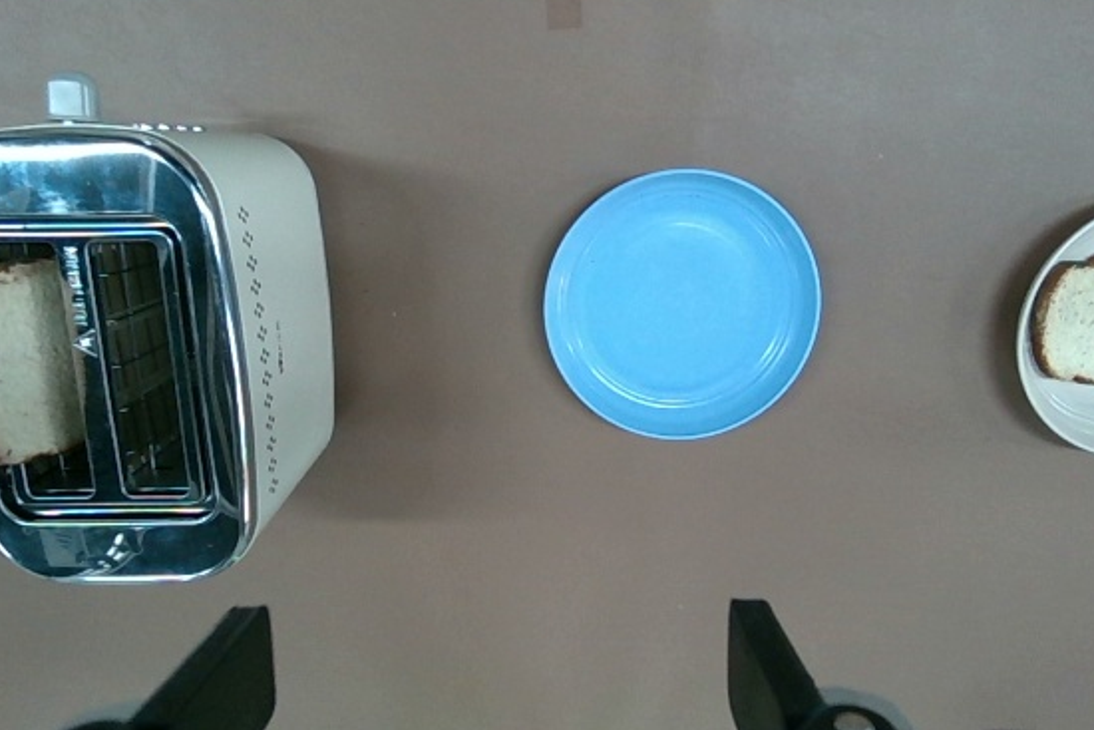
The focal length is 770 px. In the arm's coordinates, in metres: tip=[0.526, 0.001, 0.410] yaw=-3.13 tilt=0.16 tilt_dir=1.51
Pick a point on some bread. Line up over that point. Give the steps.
Bread: at (2, 374)
Spot straight below the gripper: (547, 278)
Offset right in the picture ≈ -0.263 m
Offset up in the picture ≈ -0.009 m
Picture right, in the arm's axes = (cos(yaw), sin(yaw)) = (cos(-3.13), sin(-3.13)) = (-1.000, -0.012)
Picture up, in the arm's axes = (-sin(yaw), cos(yaw)) = (0.012, -1.000)
Move = offset right × picture right + offset up × picture up = -0.263 × (-1.000, -0.012) + (-0.009) × (0.012, -1.000) = (0.263, 0.012) m
New position = tip + move = (0.526, 0.001) + (0.263, 0.012) = (0.789, 0.013) m
Distance to move = √(0.263² + 0.012²) = 0.263 m
Already lined up (within 0.02 m)? 0.263 ≥ 0.02, so no
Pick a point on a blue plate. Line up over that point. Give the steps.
Blue plate: at (683, 299)
Spot straight below the gripper: (547, 278)
Offset right in the picture ≈ 0.100 m
Offset up in the picture ≈ -0.020 m
Picture right, in the arm's axes = (cos(yaw), sin(yaw)) = (cos(-3.13), sin(-3.13)) = (-1.000, -0.012)
Picture up, in the arm's axes = (-sin(yaw), cos(yaw)) = (0.012, -1.000)
Move = offset right × picture right + offset up × picture up = 0.100 × (-1.000, -0.012) + (-0.020) × (0.012, -1.000) = (-0.100, 0.019) m
New position = tip + move = (0.526, 0.001) + (-0.100, 0.019) = (0.426, 0.020) m
Distance to move = √((-0.100)² + 0.019²) = 0.102 m
Already lined up (within 0.02 m)? 0.102 ≥ 0.02, so no
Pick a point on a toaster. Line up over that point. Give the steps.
Toaster: at (180, 231)
Spot straight below the gripper: (547, 278)
Offset right in the picture ≈ -0.177 m
Offset up in the picture ≈ 0.057 m
Picture right, in the arm's axes = (cos(yaw), sin(yaw)) = (cos(-3.13), sin(-3.13)) = (-1.000, -0.012)
Picture up, in the arm's axes = (-sin(yaw), cos(yaw)) = (0.012, -1.000)
Move = offset right × picture right + offset up × picture up = -0.177 × (-1.000, -0.012) + 0.057 × (0.012, -1.000) = (0.178, -0.055) m
New position = tip + move = (0.526, 0.001) + (0.178, -0.055) = (0.704, -0.054) m
Distance to move = √(0.178² + (-0.055)²) = 0.186 m
Already lined up (within 0.02 m)? 0.186 ≥ 0.02, so no
